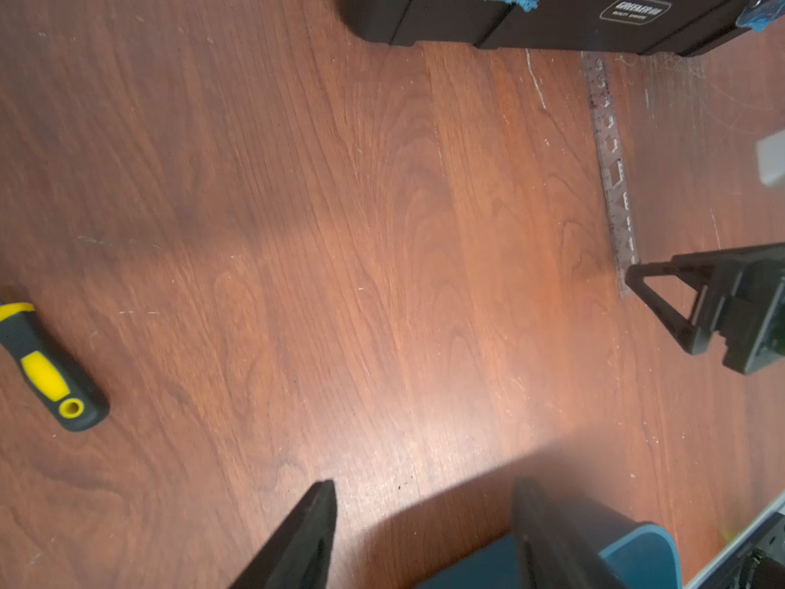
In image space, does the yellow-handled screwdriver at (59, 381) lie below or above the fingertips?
above
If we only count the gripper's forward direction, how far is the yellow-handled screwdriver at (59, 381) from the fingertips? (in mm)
57
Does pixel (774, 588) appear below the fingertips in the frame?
yes
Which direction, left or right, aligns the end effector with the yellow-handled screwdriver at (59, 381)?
left
